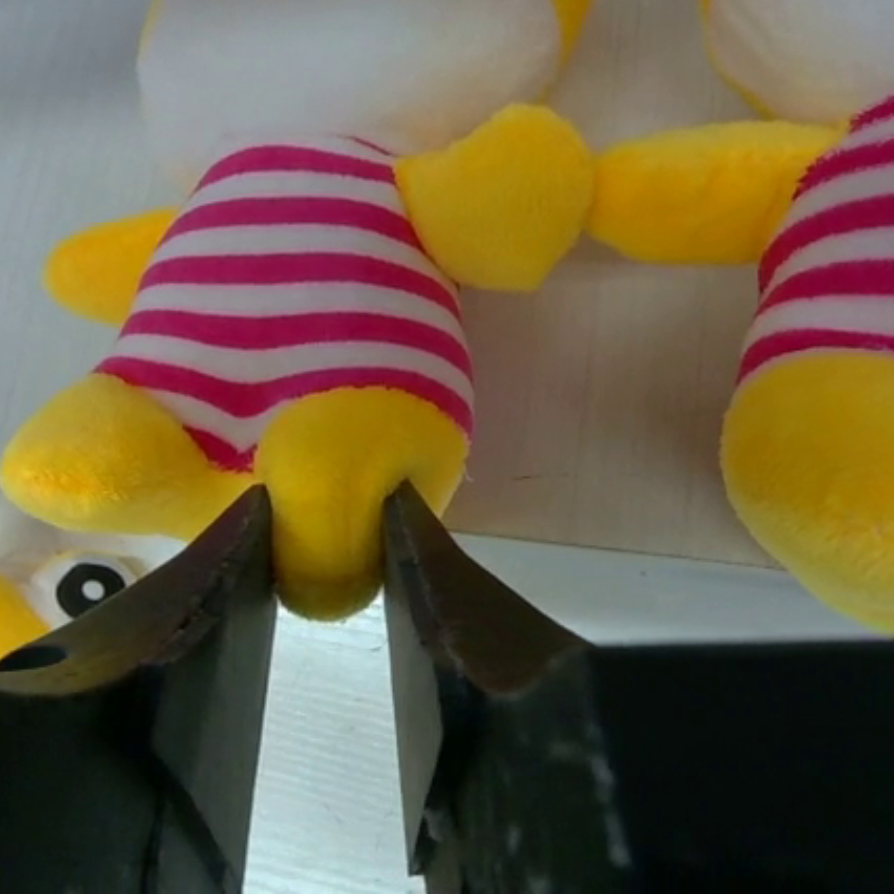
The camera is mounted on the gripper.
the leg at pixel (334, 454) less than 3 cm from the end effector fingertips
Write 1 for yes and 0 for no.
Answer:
1
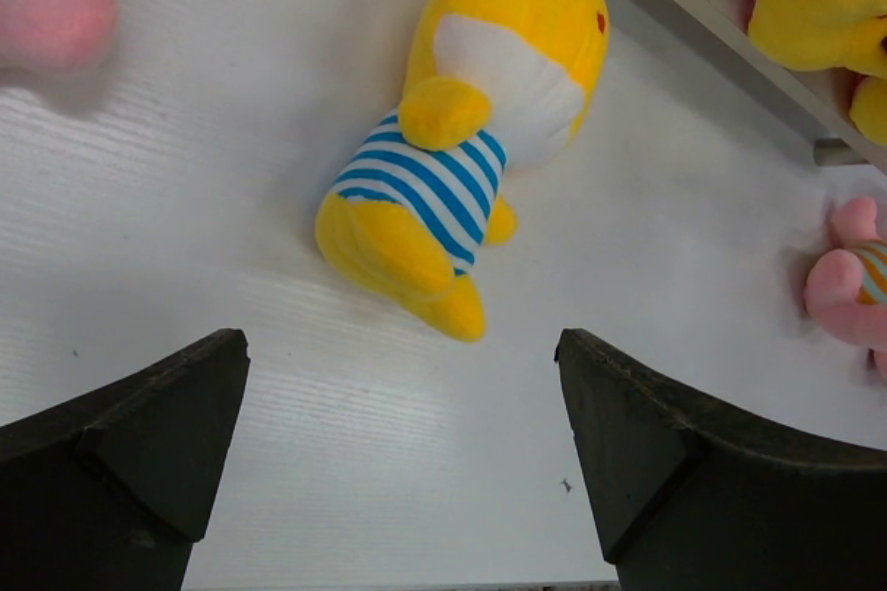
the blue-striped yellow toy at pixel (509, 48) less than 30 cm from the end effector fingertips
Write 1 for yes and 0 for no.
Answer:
1
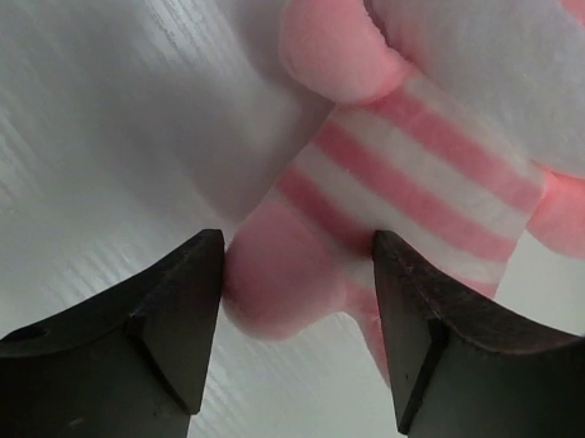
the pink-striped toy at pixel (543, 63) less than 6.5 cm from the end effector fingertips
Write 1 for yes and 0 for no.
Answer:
0
